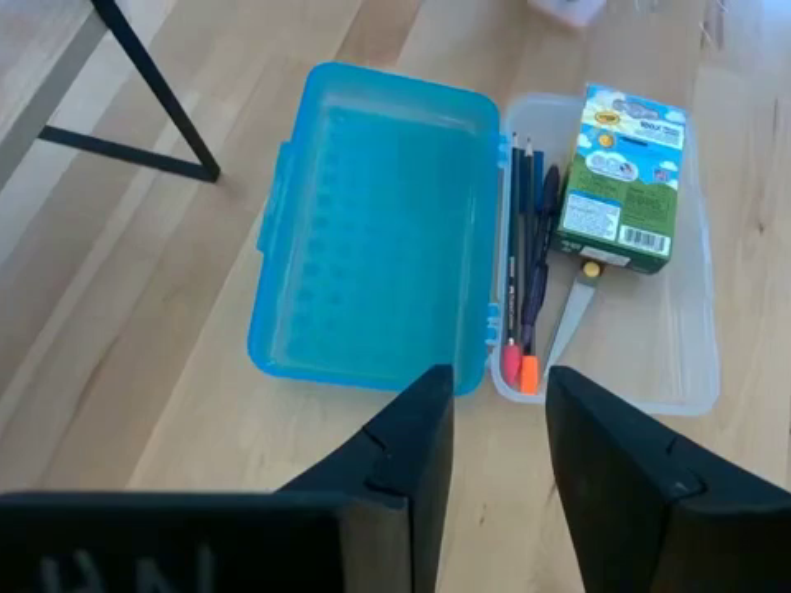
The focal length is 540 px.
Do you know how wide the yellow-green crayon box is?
A gripper closing on the yellow-green crayon box needs an opening of about 7.2 centimeters.
